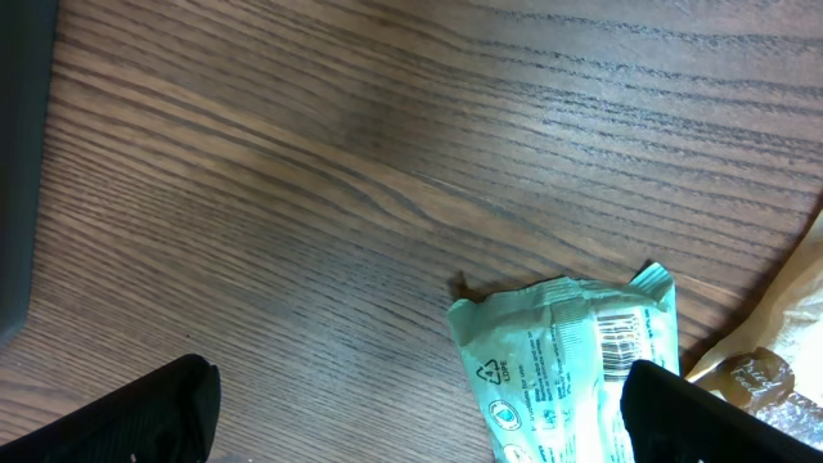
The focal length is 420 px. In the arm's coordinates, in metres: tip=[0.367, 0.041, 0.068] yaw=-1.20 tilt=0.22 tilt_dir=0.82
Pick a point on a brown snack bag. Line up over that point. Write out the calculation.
Brown snack bag: pixel (759, 371)
Spot straight below the gripper: (428, 269)
Error right in the image ≈ 0.117 m
Error up in the image ≈ -0.025 m
Image right, in the arm's axes = (cos(yaw), sin(yaw)) = (cos(-1.20), sin(-1.20)) = (0.362, -0.932)
Image up, in the arm's axes = (-sin(yaw), cos(yaw)) = (0.932, 0.362)
Move = error right · image right + error up · image up = 0.117 · (0.362, -0.932) + (-0.025) · (0.932, 0.362) = (0.019, -0.118) m
Goal = tip + move = (0.367, 0.041) + (0.019, -0.118) = (0.386, -0.077) m
Distance to move = √(0.019² + (-0.118)²) = 0.120 m
Lined up to begin with (within 0.02 m)? 0.120 ≥ 0.02, so no
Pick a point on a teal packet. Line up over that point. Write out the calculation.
Teal packet: pixel (553, 338)
Spot straight below the gripper: (428, 269)
Error right in the image ≈ 0.046 m
Error up in the image ≈ -0.016 m
Image right, in the arm's axes = (cos(yaw), sin(yaw)) = (cos(-1.20), sin(-1.20)) = (0.362, -0.932)
Image up, in the arm's axes = (-sin(yaw), cos(yaw)) = (0.932, 0.362)
Move = error right · image right + error up · image up = 0.046 · (0.362, -0.932) + (-0.016) · (0.932, 0.362) = (0.002, -0.049) m
Goal = tip + move = (0.367, 0.041) + (0.002, -0.049) = (0.369, -0.008) m
Distance to move = √(0.002² + (-0.049)²) = 0.049 m
Lined up to begin with (within 0.02 m)? 0.049 ≥ 0.02, so no
